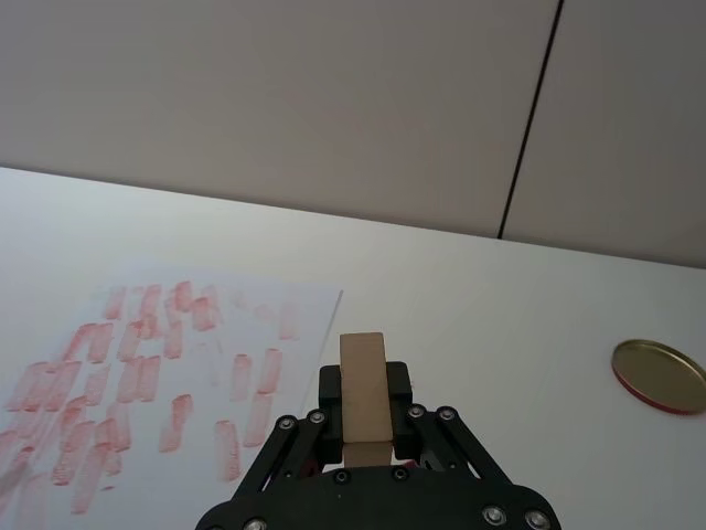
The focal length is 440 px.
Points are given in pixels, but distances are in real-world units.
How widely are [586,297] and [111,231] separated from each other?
0.473m

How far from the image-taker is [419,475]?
0.111 meters

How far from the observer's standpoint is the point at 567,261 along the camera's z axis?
0.435m

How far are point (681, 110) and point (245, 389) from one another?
41.8cm

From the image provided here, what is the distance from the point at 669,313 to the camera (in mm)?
383

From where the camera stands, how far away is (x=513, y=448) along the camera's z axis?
28.2 centimetres

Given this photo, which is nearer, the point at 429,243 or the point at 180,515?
the point at 180,515

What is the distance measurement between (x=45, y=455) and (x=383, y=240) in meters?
0.324

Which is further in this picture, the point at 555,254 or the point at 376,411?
the point at 555,254

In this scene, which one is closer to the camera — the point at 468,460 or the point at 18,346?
the point at 468,460

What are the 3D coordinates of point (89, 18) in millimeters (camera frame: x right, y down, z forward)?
(-256, -242, 421)

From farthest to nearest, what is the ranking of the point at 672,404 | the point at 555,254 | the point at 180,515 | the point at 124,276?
the point at 555,254, the point at 124,276, the point at 672,404, the point at 180,515

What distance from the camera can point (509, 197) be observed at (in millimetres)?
445

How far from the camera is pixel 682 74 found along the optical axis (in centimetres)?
34.7

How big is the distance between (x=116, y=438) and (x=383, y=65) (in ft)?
1.188

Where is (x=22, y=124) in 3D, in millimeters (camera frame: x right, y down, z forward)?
(-391, -168, 511)

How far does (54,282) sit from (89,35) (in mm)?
249

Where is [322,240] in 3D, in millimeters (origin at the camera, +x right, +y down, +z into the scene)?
(-30, -26, 450)

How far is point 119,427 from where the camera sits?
28.3 centimetres

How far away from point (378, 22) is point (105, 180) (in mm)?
382

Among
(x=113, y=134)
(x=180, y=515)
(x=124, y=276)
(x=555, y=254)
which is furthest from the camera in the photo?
(x=113, y=134)

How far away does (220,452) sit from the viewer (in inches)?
10.75

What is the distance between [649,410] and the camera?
12.07 inches
